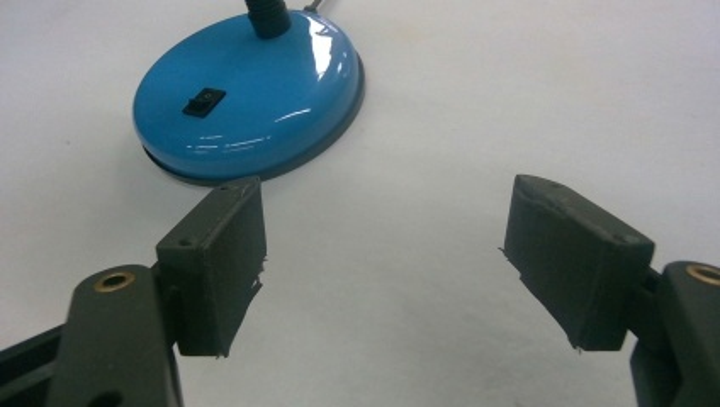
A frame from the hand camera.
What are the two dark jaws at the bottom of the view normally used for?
They close together to grip and hold objects.
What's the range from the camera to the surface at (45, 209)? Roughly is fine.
8 inches
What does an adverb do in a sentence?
An adverb modifies a verb, an adjective or another adverb, often telling how, when or where.
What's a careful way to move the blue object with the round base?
Hold it by the base, minding the cord.
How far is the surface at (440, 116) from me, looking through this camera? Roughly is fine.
8 inches
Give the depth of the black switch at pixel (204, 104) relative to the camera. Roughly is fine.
8 inches
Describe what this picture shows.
Two dark gripper jaws are held open over a pale surface, with a shiny blue round base with a dark stem and a black switch behind them.
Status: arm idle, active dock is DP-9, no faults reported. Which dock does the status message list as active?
DP-9
